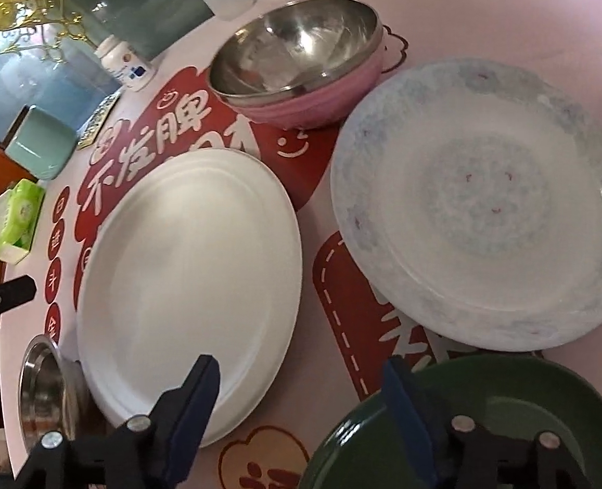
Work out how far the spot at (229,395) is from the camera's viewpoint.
0.163 meters
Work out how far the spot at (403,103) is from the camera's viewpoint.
0.180 meters
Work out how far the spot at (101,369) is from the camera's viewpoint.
0.218 meters
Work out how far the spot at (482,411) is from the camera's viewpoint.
0.113 meters
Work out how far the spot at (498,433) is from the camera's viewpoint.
0.107 meters
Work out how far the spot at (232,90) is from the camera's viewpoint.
0.194 meters
